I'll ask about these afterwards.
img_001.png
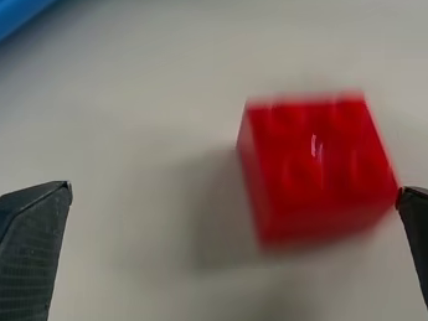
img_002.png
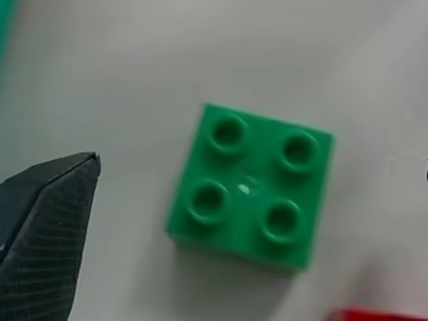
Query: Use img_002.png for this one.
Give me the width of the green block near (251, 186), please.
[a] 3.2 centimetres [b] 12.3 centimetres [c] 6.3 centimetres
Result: a
